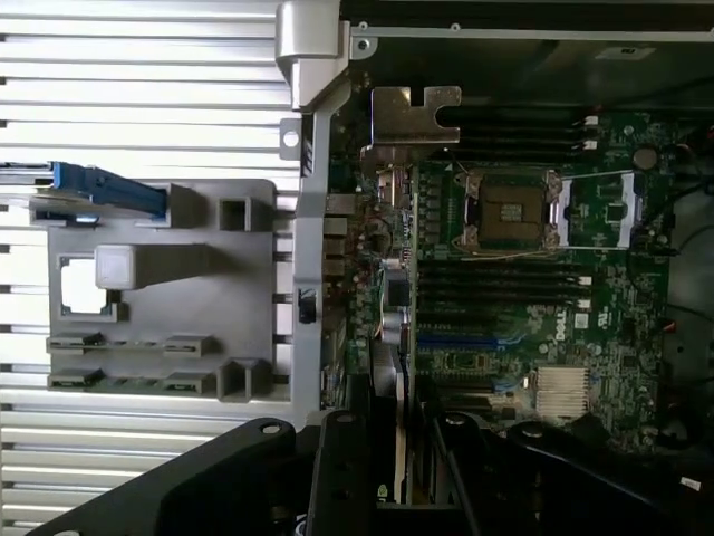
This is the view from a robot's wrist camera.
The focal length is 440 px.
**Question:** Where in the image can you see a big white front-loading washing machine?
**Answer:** not in frame

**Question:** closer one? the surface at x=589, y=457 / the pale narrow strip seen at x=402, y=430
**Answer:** surface at x=589, y=457

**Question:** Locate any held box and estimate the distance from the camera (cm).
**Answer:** can't see any held box

